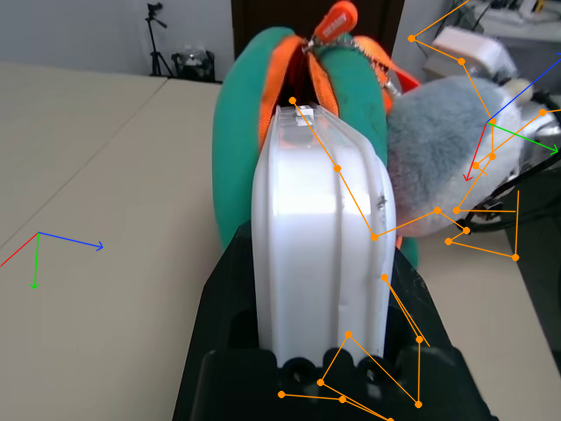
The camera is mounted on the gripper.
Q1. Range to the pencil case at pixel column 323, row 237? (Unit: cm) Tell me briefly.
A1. 7.2 centimeters, roughly.

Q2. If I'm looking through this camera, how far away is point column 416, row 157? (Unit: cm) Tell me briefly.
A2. Depth: 15.8 centimeters.

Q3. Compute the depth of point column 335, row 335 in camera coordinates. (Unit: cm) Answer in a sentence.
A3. The depth is 7.7 centimeters.

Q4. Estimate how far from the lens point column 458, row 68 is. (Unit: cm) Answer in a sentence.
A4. It's roughly 21.4 centimeters from the lens.

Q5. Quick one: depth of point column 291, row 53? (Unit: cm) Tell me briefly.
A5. 17.7 centimeters or so.

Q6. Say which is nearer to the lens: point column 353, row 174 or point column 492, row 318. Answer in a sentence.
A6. The closer one is point column 353, row 174.

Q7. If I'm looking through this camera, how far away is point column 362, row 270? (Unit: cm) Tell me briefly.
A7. 7.3 centimeters or so.

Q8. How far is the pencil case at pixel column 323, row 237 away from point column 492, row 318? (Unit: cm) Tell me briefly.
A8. Around 36.8 centimeters.

